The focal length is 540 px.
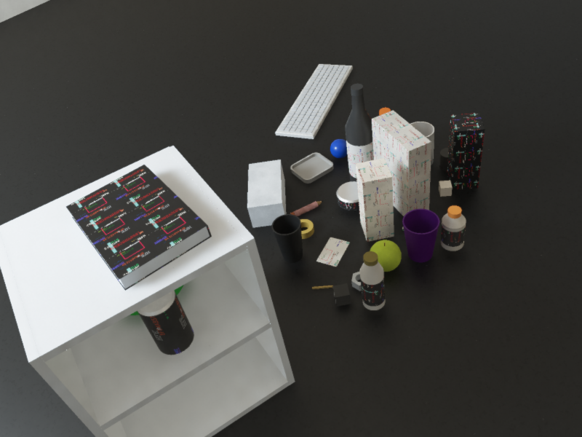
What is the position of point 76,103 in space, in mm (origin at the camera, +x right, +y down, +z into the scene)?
(-834, -444, 2109)

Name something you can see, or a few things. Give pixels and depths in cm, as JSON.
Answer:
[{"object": "cube", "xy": [445, 188], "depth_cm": 141.8}, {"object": "box", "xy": [375, 199], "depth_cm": 126.7}, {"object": "book", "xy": [137, 225], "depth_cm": 84.4}, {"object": "bottle", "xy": [359, 132], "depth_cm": 137.4}]

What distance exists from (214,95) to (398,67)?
26.39 inches

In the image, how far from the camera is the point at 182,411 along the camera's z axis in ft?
3.571

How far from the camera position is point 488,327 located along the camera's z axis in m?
1.138

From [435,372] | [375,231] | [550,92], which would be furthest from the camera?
[550,92]

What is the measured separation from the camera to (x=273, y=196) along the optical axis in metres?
1.426

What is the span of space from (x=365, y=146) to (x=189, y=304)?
64.3 cm

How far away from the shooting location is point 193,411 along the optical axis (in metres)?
1.086

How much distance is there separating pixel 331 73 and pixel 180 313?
1294mm

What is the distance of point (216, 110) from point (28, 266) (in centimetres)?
117.0

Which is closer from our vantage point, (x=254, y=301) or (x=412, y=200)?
(x=254, y=301)

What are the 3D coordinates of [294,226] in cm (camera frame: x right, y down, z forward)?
(0.8, 2.0, 133.1)

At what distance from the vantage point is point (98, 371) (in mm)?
939

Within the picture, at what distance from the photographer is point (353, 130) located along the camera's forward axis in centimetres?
137.6

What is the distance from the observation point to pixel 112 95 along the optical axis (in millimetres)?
2116

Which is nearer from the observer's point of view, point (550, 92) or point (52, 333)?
point (52, 333)

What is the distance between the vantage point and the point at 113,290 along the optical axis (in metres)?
0.788
